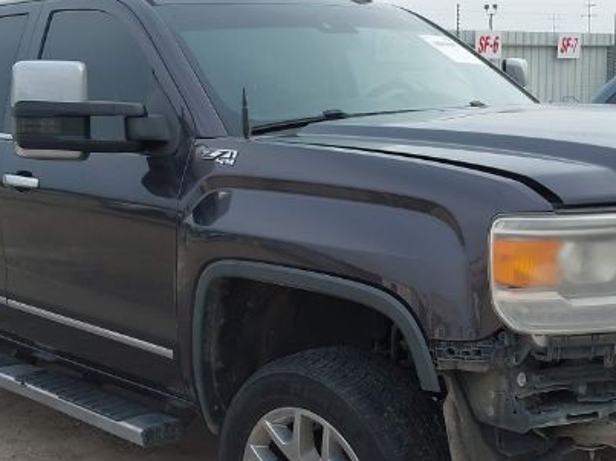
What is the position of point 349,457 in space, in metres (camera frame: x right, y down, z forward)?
(0.12, 0.67, 3.06)

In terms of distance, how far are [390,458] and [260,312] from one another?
0.87m

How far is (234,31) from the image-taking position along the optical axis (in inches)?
158

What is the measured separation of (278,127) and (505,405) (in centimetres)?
138

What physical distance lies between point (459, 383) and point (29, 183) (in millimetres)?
2154

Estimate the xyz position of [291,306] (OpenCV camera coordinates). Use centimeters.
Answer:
(-6, 26, 355)

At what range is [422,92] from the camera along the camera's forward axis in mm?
4185

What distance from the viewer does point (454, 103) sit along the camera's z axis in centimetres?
418

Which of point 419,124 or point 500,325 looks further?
point 419,124

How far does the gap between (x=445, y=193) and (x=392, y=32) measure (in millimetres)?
1899

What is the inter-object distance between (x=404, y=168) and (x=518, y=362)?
0.63m

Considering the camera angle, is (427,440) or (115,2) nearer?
(427,440)

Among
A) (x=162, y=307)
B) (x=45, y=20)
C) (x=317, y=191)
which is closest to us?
(x=317, y=191)

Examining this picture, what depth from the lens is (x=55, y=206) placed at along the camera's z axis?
4098 mm

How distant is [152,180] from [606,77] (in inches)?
839

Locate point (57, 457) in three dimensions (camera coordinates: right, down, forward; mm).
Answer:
(-1148, 1041, 4766)

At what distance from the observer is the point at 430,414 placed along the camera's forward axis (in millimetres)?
2994

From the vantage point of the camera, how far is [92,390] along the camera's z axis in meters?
4.24

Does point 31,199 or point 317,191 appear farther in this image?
point 31,199

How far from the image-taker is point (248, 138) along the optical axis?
11.2 feet

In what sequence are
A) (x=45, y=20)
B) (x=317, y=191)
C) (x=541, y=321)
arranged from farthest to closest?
(x=45, y=20)
(x=317, y=191)
(x=541, y=321)

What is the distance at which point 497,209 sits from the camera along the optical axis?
2666 mm

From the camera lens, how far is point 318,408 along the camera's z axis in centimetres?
304
